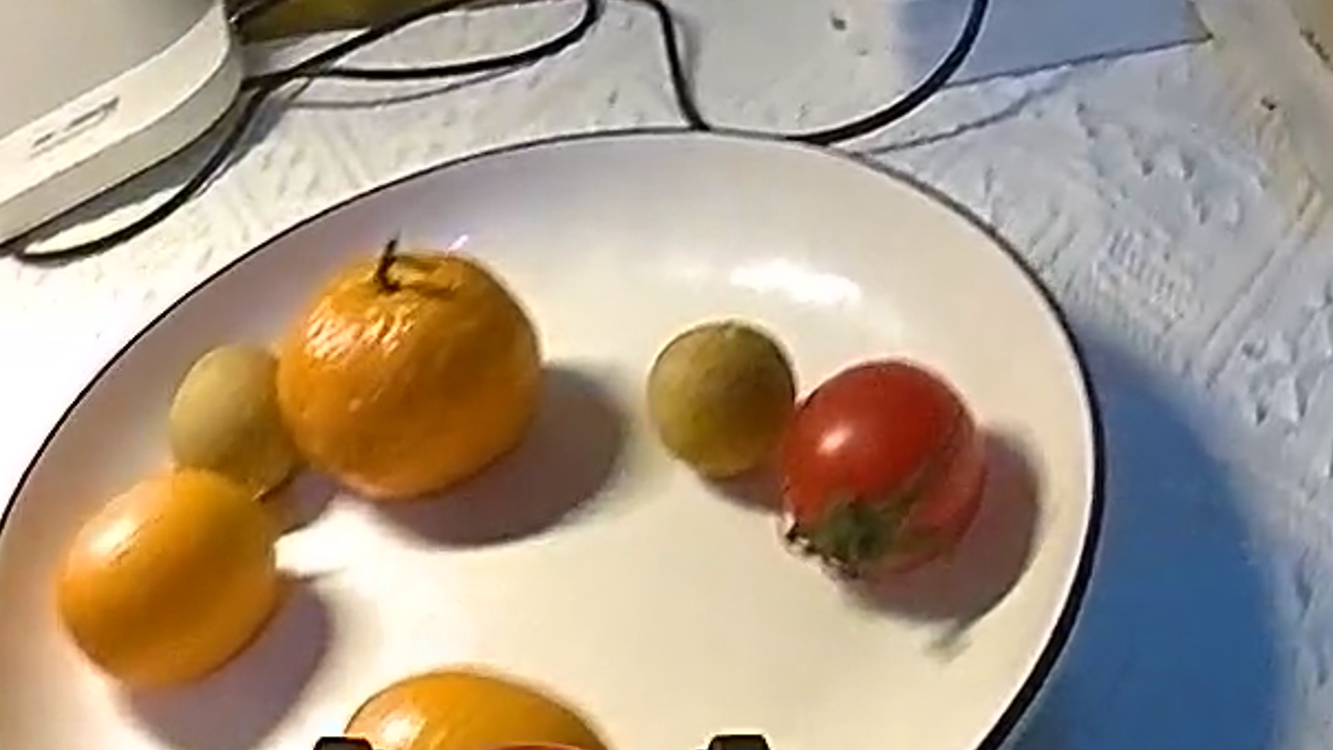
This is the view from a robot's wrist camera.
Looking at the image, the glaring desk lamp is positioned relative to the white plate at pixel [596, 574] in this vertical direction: up.
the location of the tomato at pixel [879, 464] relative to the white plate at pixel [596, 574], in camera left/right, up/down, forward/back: 3.8 centimetres to the right, 1.8 centimetres up and 3.0 centimetres back
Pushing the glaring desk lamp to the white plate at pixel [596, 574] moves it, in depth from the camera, closer
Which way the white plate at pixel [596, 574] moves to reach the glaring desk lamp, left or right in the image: left.
